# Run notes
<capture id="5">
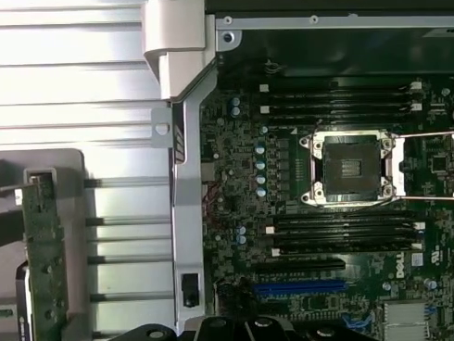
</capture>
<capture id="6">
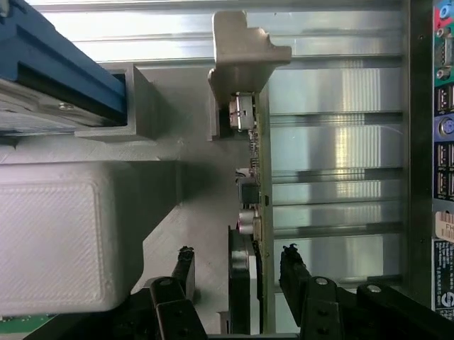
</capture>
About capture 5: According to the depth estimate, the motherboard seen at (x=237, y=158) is 36.1 cm from the camera.
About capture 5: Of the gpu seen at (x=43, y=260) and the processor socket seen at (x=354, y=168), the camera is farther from the processor socket.
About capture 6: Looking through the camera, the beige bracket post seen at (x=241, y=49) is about 6.8 cm away.
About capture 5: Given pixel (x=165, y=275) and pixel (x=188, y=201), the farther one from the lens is pixel (x=165, y=275).
